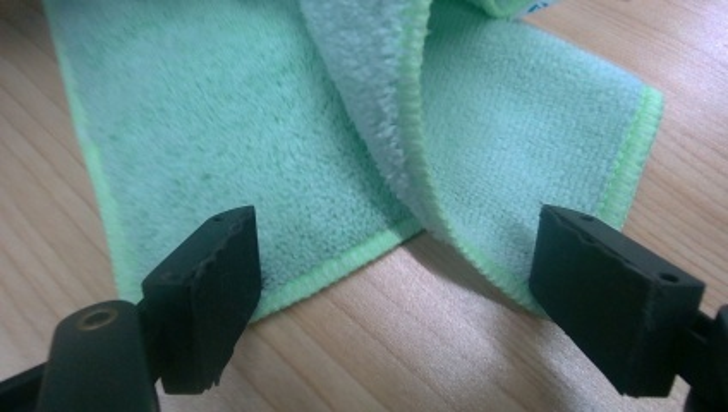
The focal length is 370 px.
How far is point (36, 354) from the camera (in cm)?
10.0
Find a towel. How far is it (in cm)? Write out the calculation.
Pixel: (294, 81)
Endpoints: (84, 159), (644, 159)
Span in pixels = 644 − 84 = 560 px
Actual span ≈ 18.2 cm
Depth = focal length × actual span ÷ span in pixels = 370 × 18.2 ÷ 560 = 12.0 cm
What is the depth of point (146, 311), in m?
0.062
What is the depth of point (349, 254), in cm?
10.7
